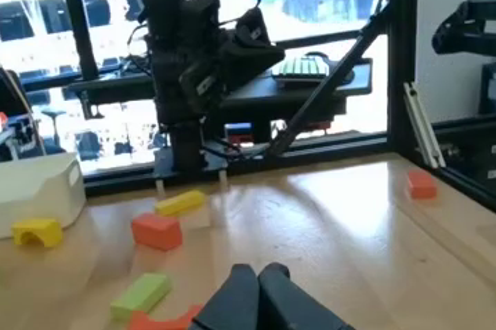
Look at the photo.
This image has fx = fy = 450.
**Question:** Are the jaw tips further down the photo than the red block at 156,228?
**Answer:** yes

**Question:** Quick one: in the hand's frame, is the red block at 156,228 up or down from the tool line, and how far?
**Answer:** down: 15 cm

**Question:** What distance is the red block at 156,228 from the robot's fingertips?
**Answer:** approx. 45 cm

